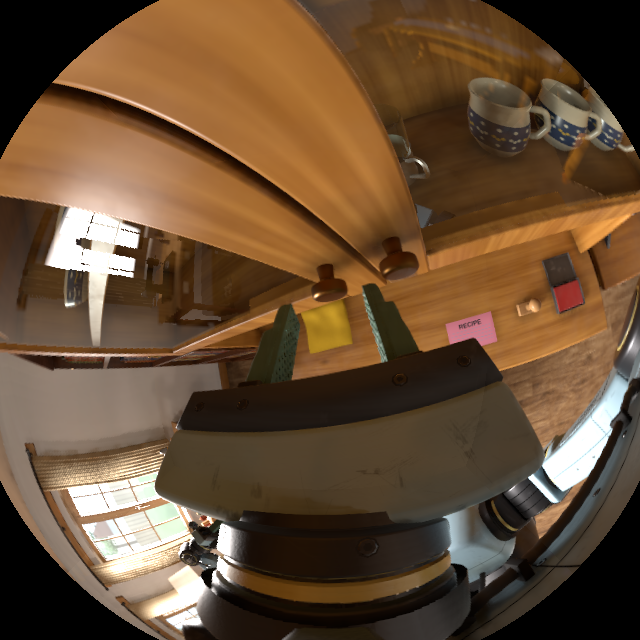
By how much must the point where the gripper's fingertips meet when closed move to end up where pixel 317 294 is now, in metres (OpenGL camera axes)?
(-0.009, 0.009, -0.004)

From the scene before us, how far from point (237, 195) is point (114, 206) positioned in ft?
0.184

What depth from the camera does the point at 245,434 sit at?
54 millimetres

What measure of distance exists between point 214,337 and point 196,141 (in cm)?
37.1

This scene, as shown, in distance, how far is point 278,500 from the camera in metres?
0.036

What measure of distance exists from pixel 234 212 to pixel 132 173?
51 mm

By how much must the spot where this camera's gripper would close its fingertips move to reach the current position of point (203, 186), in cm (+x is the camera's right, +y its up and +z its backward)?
(-5.2, 4.2, 8.8)

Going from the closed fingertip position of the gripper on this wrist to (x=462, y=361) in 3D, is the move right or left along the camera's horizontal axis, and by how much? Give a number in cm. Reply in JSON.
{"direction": "right", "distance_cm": 3.5}

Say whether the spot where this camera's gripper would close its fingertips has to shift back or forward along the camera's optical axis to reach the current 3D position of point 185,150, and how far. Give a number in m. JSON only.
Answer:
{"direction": "back", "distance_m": 0.107}

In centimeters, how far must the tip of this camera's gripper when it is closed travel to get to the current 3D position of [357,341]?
46.8

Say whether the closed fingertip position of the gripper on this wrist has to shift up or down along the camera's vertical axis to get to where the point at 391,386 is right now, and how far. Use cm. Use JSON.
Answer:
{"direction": "down", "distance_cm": 2.8}

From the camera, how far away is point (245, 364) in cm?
207.5

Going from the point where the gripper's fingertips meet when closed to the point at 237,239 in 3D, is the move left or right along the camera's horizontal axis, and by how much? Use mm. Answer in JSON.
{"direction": "left", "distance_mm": 52}

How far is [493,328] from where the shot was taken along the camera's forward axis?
1.345 ft

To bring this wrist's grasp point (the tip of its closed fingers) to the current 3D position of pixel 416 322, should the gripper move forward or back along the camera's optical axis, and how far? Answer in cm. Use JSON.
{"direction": "forward", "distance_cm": 36.8}

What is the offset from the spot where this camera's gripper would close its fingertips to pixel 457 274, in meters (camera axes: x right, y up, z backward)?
(0.345, 0.106, -0.314)

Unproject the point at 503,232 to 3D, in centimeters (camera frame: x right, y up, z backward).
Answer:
(17.3, 8.3, -14.0)

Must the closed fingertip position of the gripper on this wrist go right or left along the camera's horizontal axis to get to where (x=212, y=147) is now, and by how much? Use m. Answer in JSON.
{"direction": "left", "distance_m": 0.046}

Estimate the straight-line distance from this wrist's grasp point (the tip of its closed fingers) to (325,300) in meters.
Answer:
0.017

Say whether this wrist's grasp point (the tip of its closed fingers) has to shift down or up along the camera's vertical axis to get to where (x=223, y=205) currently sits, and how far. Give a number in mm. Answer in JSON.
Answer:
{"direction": "up", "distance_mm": 40}
